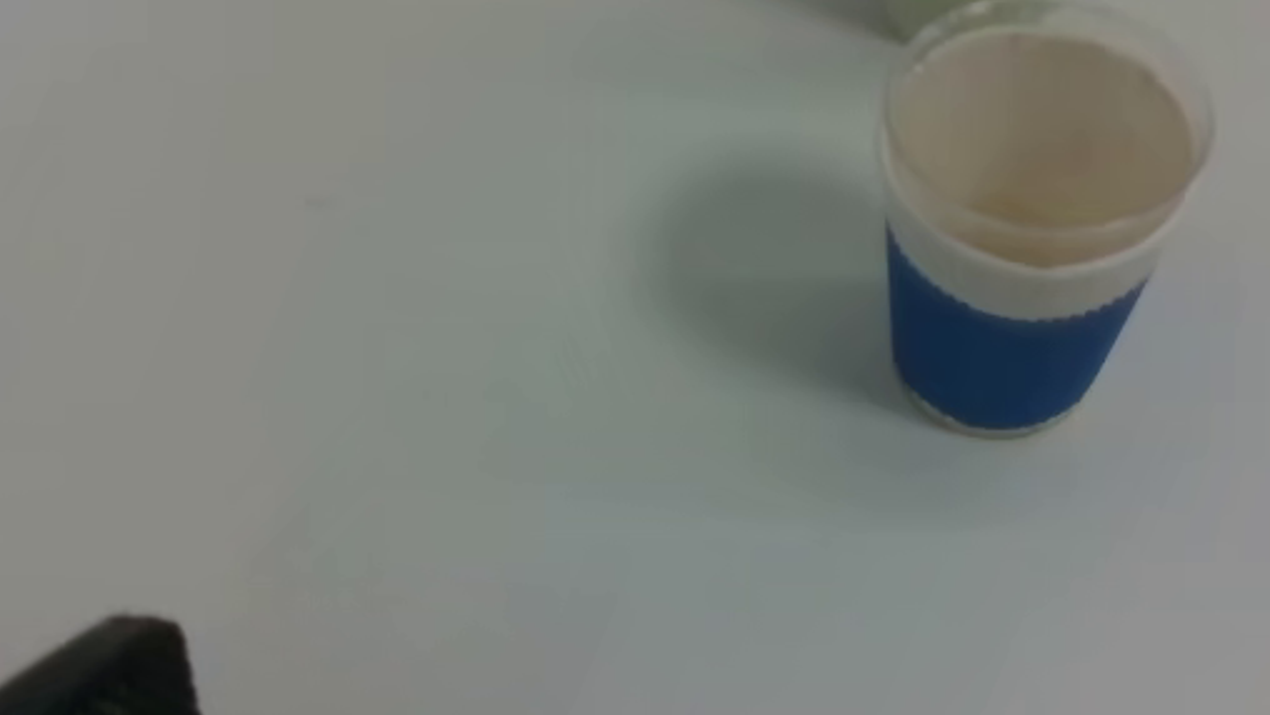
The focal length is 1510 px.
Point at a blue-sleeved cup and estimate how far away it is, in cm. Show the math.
Pixel: (1046, 123)
Opposite edges: (911, 396), (1104, 9)
Size in the image = sqrt((1104 - 911)^2 + (396 - 9)^2) = 432 px
True size: about 11.2 cm
Distance = focal length * true size / size in the image = 1510 * 11.2 / 432 = 39.1 cm
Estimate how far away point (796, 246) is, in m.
0.453
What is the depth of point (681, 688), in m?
0.370
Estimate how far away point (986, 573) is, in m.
0.388
